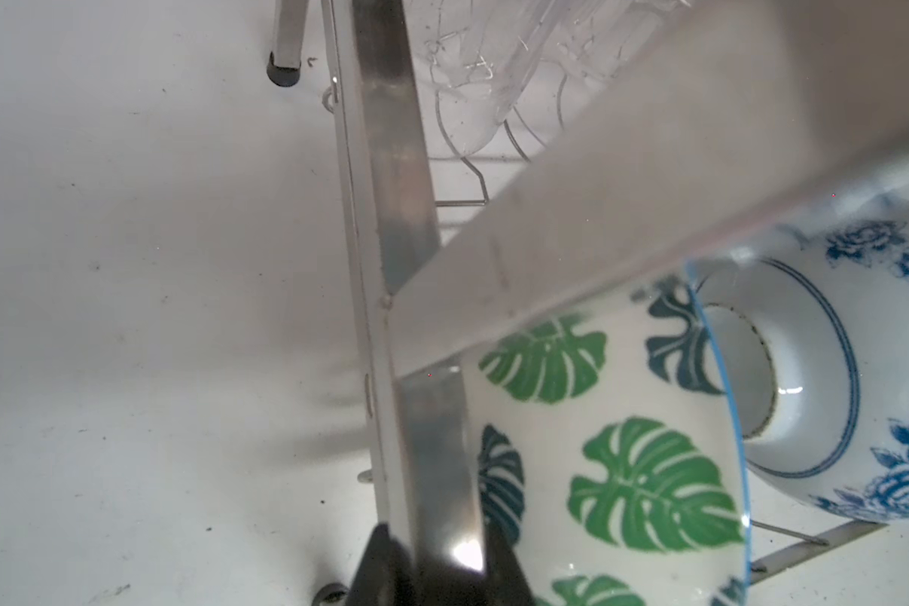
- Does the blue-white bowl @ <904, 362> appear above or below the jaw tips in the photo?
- above
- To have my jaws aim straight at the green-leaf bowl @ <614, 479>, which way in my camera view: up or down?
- up
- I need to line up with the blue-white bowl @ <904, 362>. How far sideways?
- 5.4 inches right
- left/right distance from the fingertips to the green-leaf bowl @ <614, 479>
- 1.3 inches right
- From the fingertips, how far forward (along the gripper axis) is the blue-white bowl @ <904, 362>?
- 2.2 inches
